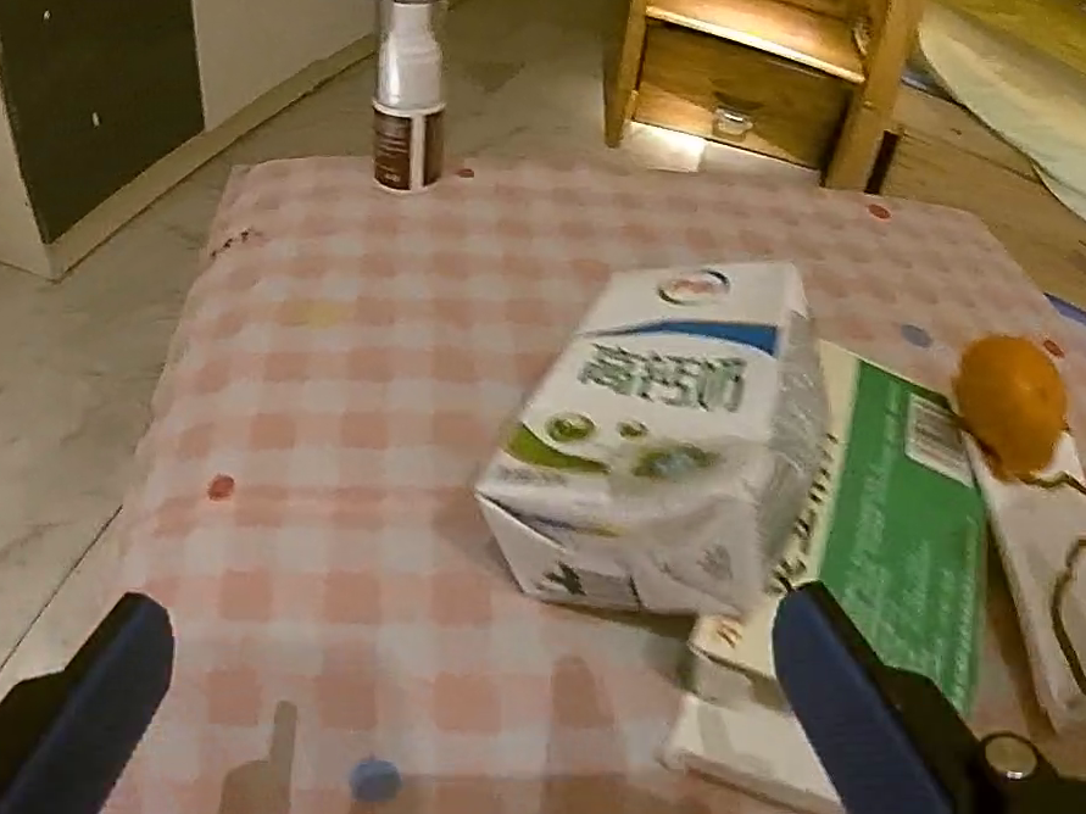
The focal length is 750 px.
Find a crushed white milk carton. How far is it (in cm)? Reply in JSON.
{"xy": [653, 473], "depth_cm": 16.6}
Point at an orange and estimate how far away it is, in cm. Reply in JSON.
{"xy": [1012, 401], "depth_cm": 18.7}
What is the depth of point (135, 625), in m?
0.10
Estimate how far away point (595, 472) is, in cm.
17.2
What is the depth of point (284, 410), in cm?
24.2
